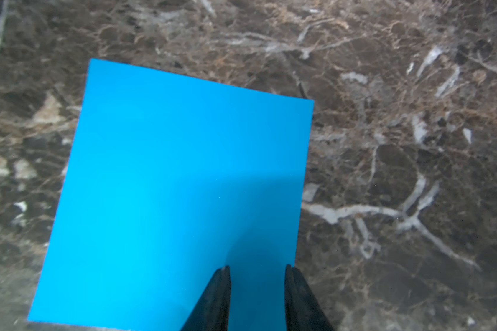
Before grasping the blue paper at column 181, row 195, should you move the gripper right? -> No.
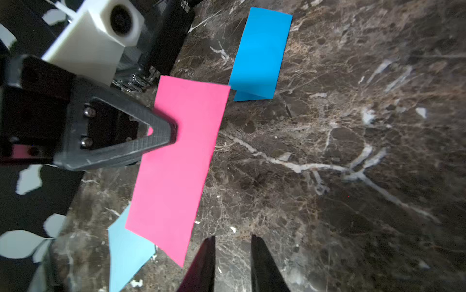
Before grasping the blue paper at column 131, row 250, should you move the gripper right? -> No.
